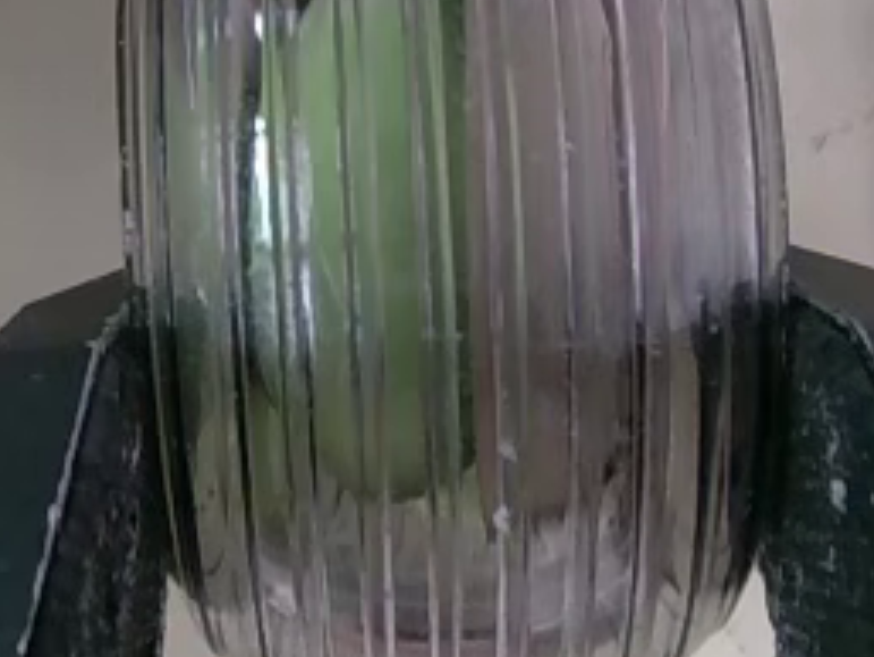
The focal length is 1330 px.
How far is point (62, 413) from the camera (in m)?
0.074
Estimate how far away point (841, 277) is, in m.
0.088
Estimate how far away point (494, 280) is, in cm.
8.0
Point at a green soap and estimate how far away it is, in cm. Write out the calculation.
Position in the image: (351, 62)
Edge pixels: (249, 226), (464, 223)
Apparent size = sqrt((464 - 249)**2 + (226 - 223)**2) = 215 px
Physical size ~ 1.3 cm
Distance = focal length * physical size / apparent size = 1330 * 1.3 / 215 = 8.0 cm
